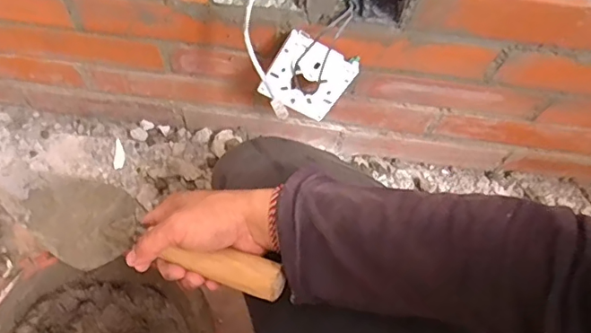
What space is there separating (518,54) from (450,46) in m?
0.073

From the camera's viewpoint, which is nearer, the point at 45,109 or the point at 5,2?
the point at 5,2

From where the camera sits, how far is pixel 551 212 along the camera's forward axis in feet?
1.113

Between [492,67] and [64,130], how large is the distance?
2.006ft

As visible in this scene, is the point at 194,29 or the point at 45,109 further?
the point at 45,109

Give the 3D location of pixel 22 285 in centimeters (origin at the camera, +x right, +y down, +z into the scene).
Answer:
(-28.6, 12.5, 52.7)

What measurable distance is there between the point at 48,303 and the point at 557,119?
0.656 m

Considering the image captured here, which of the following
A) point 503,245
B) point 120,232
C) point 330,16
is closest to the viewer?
point 503,245

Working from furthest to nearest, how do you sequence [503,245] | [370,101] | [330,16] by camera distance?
[370,101] → [330,16] → [503,245]

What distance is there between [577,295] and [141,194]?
0.583 meters

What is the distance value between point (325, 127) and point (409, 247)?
0.407m

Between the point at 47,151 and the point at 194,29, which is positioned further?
the point at 47,151

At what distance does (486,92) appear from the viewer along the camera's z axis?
64.5cm

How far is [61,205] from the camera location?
50.3cm

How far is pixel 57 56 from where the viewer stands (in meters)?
0.667

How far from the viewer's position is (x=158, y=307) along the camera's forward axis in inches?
22.82

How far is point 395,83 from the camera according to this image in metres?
0.652

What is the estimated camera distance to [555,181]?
2.697 feet

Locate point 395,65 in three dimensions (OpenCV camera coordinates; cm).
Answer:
(11.5, -11.8, 61.3)

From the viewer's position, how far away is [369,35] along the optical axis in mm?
572

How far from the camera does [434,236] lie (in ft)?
1.179

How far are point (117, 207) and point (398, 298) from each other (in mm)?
290

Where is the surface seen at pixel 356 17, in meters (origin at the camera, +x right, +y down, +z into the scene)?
(0.064, -0.157, 0.557)
